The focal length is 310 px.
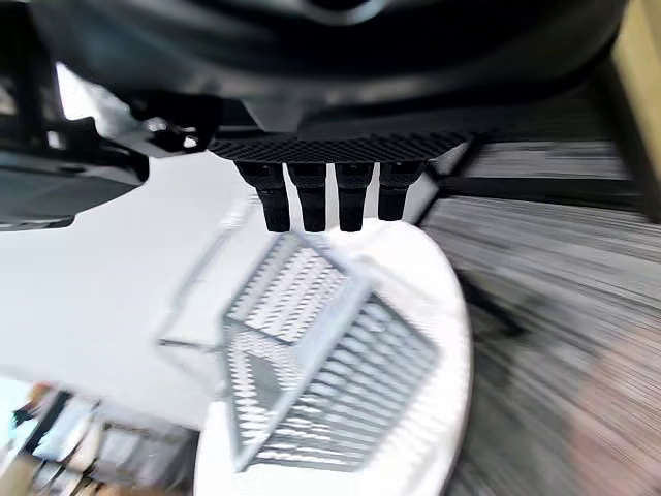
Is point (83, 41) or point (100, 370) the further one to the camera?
point (100, 370)

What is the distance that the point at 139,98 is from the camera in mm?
51

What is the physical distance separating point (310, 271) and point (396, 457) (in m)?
0.336

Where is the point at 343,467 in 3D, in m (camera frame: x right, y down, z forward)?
(0.016, 0.249, 0.371)

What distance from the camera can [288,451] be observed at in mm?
309

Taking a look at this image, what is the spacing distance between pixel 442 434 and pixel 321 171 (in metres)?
0.389

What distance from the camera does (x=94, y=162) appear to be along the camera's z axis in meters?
0.062

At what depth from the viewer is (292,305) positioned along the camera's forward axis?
0.619 m

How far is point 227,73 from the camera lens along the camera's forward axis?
46 millimetres

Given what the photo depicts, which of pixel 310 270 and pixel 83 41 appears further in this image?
pixel 310 270

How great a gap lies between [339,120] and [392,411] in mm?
404

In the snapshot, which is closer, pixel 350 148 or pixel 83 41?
pixel 83 41

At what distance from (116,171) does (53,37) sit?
0.093 feet

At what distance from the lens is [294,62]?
0.045 m

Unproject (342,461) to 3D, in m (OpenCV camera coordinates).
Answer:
(0.015, 0.238, 0.366)

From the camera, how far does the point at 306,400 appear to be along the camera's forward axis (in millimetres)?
301

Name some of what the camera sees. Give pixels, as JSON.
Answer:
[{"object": "basket", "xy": [311, 362]}]

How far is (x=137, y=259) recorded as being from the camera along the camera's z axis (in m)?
0.844
